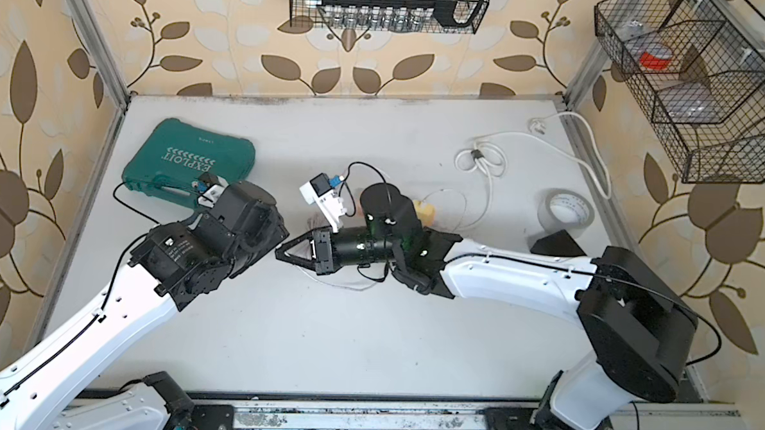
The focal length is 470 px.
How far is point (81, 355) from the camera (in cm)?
42.9
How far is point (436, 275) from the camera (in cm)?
60.8
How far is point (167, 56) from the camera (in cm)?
116.9
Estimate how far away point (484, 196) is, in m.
1.04
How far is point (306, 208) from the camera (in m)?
0.72
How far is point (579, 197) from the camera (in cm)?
98.1
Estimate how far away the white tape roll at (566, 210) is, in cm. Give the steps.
Real size ≈ 11.4 cm
Endpoints: (537, 207), (594, 214)
Size in pixels = sqrt((594 - 537)^2 + (214 - 207)^2) = 57 px
Distance from the camera = focal length * real size / size in pixels = 470 * 11.4 / 57 = 94.0 cm
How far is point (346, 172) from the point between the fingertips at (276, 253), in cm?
17.1
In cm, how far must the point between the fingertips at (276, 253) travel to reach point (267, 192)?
18.7
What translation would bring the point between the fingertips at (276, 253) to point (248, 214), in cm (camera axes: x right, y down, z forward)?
-1.7, -9.0, -19.4
